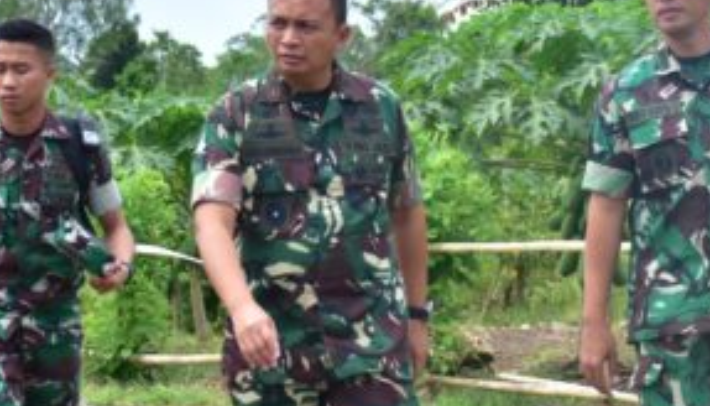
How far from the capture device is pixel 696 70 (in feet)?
17.5

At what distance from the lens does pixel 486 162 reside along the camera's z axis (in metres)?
12.3

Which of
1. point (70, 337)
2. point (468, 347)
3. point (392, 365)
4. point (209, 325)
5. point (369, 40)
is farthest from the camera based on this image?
point (369, 40)

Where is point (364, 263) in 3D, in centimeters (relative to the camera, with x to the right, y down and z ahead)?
(2, 14, 478)

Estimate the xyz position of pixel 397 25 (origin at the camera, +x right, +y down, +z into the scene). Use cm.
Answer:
(73, -305, 3471)

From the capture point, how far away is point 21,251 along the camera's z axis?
5.99 meters

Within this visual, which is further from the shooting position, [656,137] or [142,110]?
[142,110]

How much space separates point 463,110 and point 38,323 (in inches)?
257

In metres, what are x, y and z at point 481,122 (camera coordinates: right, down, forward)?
(0.73, -0.46, 11.60)

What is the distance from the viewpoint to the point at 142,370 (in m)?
14.4

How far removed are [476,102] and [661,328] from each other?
6841 mm

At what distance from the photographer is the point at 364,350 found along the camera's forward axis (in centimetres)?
472

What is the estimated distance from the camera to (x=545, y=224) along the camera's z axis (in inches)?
714

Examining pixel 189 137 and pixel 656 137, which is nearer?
pixel 656 137

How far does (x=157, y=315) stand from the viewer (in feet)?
47.1

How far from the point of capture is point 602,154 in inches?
213

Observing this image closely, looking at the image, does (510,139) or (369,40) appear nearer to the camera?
(510,139)

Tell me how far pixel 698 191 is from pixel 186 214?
1201cm

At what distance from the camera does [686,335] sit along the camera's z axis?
520 cm

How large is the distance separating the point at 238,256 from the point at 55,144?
1.50 meters

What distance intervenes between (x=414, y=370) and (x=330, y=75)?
740 mm

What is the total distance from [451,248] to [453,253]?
0.83ft

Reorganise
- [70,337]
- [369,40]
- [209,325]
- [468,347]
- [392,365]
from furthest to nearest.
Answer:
[369,40], [209,325], [468,347], [70,337], [392,365]
